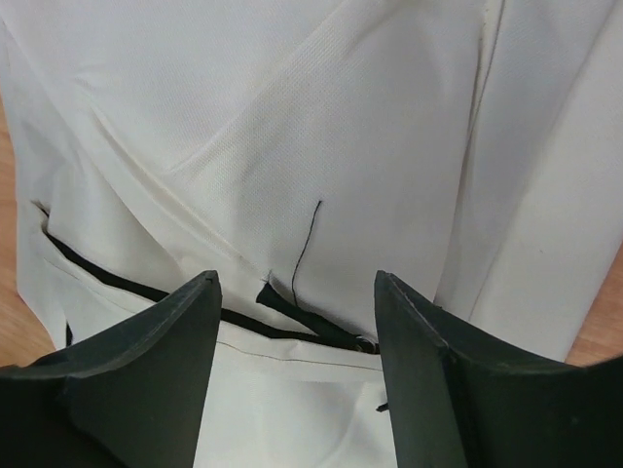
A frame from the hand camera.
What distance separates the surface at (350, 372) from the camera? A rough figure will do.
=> 8 inches
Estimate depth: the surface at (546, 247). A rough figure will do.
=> 7 inches
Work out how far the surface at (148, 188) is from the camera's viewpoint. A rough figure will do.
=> 7 inches
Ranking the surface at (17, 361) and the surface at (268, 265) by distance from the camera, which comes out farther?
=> the surface at (17, 361)
